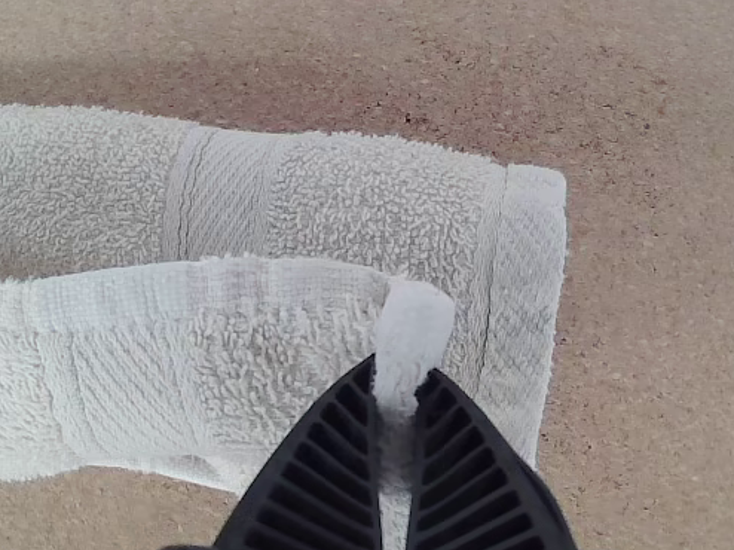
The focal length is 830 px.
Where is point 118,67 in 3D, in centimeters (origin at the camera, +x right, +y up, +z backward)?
(-7.6, 6.3, -23.1)

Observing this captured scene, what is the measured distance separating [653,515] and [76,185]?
0.171m

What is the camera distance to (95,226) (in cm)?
18.7

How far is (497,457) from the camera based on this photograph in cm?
11.4

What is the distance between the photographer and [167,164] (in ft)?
0.622

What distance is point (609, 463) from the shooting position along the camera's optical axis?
0.203 m

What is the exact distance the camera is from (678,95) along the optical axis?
0.752ft

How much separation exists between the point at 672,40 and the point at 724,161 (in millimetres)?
43

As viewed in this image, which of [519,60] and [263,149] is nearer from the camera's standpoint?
[263,149]

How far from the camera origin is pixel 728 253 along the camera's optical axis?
0.217 m

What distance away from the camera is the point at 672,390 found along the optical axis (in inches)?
8.18

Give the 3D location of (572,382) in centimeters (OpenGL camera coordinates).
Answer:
(5.4, -2.8, -20.8)

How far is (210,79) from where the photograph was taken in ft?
0.752

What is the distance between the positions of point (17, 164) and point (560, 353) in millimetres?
151

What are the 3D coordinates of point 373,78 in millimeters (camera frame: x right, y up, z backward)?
(2, 56, -229)

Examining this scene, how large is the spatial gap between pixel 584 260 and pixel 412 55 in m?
0.077

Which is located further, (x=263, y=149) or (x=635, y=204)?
(x=635, y=204)

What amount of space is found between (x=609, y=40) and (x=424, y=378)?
0.473 feet

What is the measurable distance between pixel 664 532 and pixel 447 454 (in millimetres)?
110

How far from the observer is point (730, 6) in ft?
0.783

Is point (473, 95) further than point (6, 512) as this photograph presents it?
Yes
